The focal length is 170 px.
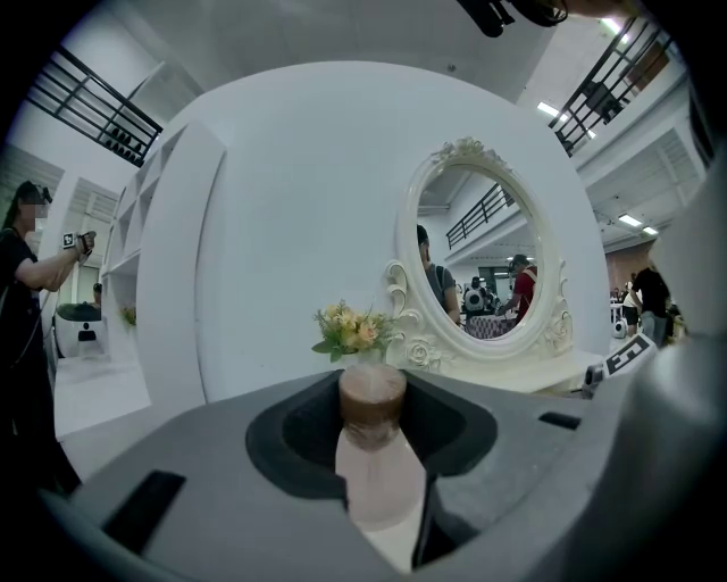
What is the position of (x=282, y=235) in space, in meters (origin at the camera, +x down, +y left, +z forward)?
(-0.174, 0.267, 0.507)

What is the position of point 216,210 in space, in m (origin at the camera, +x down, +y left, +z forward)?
(-0.336, 0.633, 0.554)

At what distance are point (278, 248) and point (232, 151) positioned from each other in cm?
68.8

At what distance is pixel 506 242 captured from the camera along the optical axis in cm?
379.7

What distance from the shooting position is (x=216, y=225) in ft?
1.790

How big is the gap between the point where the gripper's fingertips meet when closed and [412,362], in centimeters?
32.3

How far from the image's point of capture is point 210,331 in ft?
1.668

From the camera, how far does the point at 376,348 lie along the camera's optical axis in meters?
0.415

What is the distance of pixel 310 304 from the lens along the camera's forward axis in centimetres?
48.2

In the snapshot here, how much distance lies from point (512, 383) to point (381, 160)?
75.6 centimetres

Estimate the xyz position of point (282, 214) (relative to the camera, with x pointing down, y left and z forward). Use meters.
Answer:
(-0.253, 0.278, 0.515)

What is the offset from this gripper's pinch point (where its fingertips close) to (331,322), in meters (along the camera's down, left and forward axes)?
(0.014, 0.079, 0.236)

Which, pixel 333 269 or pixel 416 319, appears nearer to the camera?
pixel 416 319

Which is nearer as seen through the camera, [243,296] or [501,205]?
[243,296]

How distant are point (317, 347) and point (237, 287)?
0.405 m

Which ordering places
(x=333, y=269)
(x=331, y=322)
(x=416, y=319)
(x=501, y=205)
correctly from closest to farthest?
1. (x=331, y=322)
2. (x=416, y=319)
3. (x=333, y=269)
4. (x=501, y=205)

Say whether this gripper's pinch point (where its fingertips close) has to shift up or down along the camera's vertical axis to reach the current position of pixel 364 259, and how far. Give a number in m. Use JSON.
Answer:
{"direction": "up", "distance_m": 0.137}

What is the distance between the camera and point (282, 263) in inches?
19.67

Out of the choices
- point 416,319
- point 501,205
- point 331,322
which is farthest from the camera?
point 501,205

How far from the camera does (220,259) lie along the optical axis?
1.730 feet

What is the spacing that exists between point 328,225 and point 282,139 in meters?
0.522

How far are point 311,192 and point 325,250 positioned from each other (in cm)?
21.6

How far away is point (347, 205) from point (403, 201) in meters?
0.170

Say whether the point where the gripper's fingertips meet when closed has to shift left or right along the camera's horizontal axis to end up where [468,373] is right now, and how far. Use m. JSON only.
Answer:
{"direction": "right", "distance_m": 0.270}

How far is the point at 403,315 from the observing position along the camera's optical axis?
1.355ft

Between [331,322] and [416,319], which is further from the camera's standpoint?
[416,319]

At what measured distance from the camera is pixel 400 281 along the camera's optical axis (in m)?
0.424
